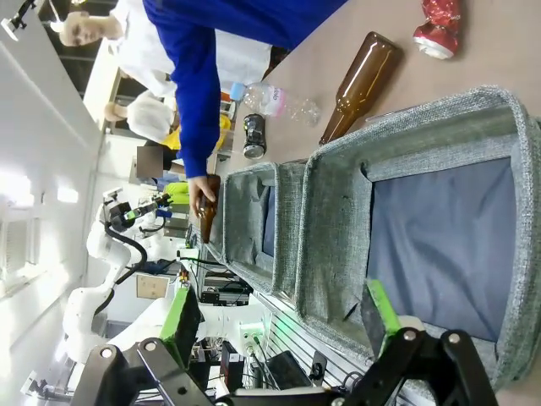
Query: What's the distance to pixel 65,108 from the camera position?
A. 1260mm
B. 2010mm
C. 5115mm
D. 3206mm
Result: D.
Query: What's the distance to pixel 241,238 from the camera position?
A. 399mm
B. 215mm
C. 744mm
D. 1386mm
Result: C.
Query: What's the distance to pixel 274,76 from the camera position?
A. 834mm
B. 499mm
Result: A.
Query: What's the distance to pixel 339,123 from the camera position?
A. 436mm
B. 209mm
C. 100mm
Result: A.
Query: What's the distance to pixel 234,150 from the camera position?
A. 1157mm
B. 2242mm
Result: A.
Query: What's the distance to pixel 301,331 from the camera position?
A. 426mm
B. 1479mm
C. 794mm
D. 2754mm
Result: C.
